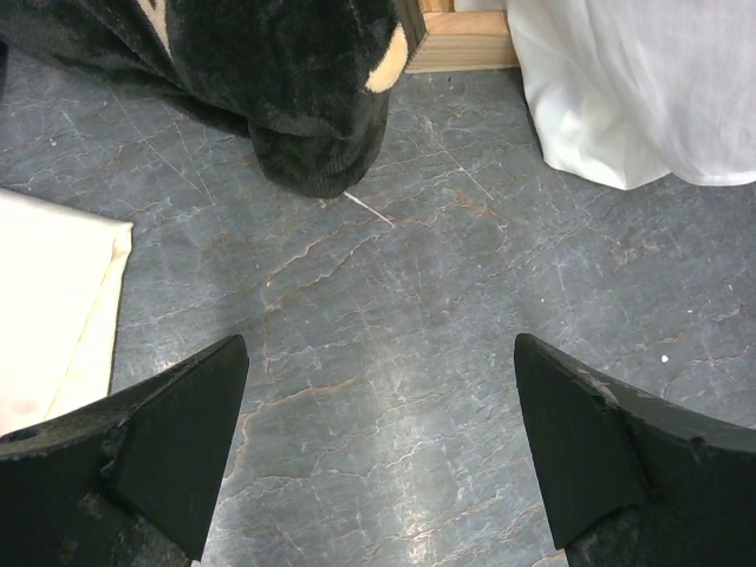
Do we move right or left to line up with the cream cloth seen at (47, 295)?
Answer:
left
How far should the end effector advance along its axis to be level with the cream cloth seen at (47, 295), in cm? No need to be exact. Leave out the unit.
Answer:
9
